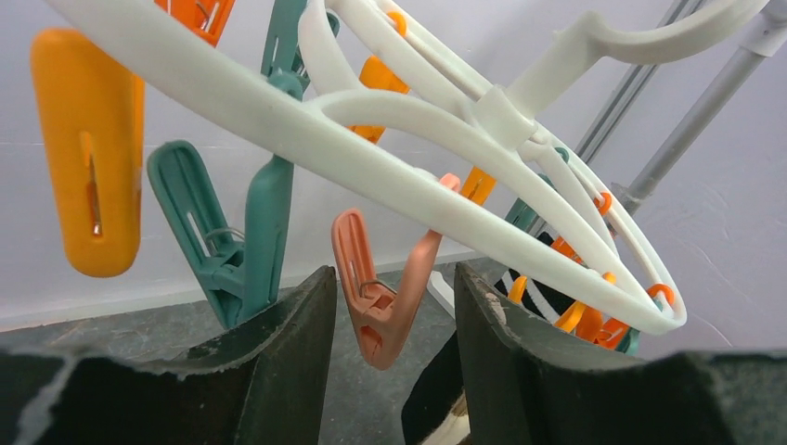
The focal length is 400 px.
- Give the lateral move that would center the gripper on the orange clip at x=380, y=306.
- 0.5 centimeters to the left, roughly.
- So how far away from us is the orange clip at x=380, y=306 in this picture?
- About 14.1 centimeters from the camera.
